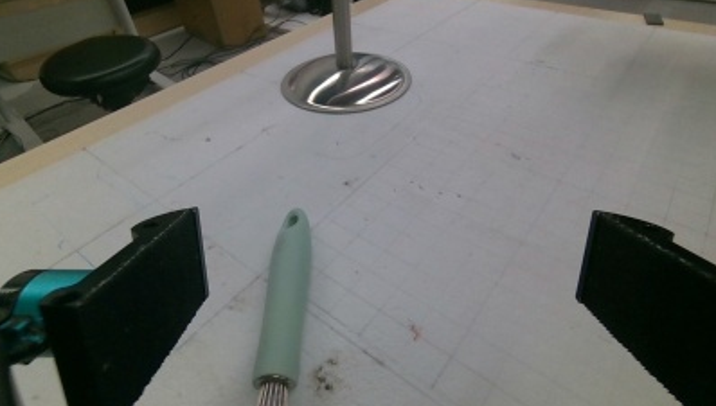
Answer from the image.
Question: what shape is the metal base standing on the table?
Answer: round

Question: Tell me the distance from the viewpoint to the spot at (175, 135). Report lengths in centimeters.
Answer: 38.8 centimetres

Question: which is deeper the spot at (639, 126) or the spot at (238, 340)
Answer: the spot at (639, 126)

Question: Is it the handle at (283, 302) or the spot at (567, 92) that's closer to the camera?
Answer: the handle at (283, 302)

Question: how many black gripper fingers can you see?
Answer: two of them

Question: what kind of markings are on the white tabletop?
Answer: it has faint grid lines with some dark smudges and specks.

